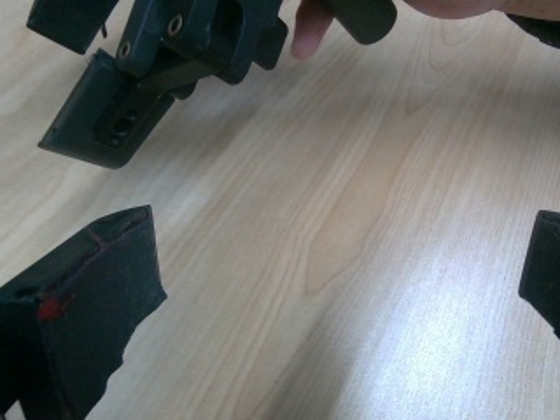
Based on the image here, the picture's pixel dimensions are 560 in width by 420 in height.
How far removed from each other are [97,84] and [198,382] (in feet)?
0.365

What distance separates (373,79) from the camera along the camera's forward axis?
235 mm

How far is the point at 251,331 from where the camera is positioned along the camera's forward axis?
6.25 inches

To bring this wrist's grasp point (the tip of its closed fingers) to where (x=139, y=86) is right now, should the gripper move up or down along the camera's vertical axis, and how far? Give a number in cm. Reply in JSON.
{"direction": "up", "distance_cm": 4.3}

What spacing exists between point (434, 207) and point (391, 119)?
0.060m

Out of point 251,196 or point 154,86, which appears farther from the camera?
point 251,196

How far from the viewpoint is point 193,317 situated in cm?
16.1

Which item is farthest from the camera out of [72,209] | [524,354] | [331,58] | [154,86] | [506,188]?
[331,58]

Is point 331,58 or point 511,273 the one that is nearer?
point 511,273

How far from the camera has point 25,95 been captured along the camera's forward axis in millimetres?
212

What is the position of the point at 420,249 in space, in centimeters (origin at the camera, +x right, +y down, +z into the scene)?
(6.9, 1.9, 18.1)

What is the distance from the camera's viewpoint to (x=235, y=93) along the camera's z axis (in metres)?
0.221

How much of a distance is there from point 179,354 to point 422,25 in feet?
0.859

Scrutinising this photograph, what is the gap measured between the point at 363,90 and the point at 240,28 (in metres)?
0.150

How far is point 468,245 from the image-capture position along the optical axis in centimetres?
18.4

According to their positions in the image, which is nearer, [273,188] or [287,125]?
[273,188]

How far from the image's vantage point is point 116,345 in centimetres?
7.4

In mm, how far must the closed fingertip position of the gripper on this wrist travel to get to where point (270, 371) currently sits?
72

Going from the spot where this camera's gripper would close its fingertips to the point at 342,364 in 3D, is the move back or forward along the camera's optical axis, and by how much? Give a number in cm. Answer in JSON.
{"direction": "forward", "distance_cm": 4.2}

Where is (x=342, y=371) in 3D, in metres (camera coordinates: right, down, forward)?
(0.026, 0.066, 0.153)

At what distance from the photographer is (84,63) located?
226 mm

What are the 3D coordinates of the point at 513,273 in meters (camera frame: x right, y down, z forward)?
(0.115, 0.031, 0.178)

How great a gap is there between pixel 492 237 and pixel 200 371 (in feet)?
0.500

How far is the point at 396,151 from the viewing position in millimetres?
209

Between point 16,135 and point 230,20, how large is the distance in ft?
0.516

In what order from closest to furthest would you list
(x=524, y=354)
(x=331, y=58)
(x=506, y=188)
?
1. (x=524, y=354)
2. (x=506, y=188)
3. (x=331, y=58)

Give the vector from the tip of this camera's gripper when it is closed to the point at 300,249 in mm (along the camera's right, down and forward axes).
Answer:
(-7, 11, 65)
